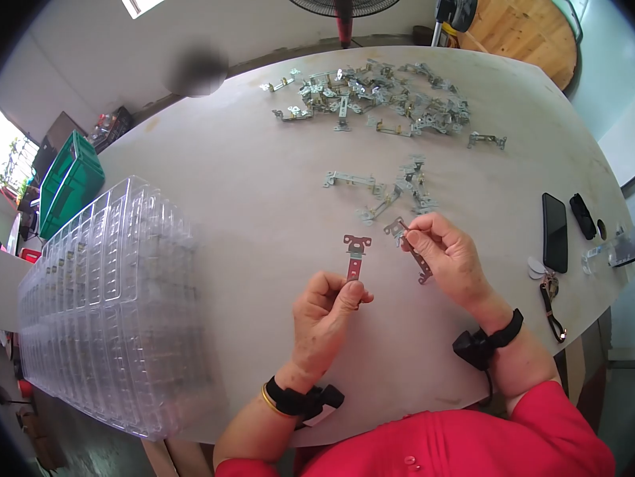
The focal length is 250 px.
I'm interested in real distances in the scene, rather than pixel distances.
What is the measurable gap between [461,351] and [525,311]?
166 mm

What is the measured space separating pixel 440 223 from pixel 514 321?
17.5cm

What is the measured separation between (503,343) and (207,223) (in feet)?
1.768

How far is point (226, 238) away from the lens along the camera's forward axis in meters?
0.429

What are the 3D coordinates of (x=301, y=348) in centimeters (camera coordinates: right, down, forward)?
(-2.0, 12.7, 26.4)

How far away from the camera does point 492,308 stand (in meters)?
0.240

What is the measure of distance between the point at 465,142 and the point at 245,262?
0.491 m

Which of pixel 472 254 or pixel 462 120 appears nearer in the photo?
pixel 472 254

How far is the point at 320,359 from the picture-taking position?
256 millimetres

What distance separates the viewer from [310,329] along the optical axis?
26.0 centimetres

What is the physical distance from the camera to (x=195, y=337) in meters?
0.311

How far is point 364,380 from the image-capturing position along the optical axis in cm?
31.5

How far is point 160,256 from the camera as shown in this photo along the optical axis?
31.8 cm

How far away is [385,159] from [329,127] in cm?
14.2

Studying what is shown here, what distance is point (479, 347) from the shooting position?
25.1 cm

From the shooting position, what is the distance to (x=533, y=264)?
0.322m

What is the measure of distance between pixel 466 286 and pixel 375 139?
32.2cm

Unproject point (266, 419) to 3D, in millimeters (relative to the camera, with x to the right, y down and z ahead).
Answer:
(-70, 234, 251)

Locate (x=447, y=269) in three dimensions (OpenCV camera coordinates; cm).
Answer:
(15.3, 3.5, 25.9)
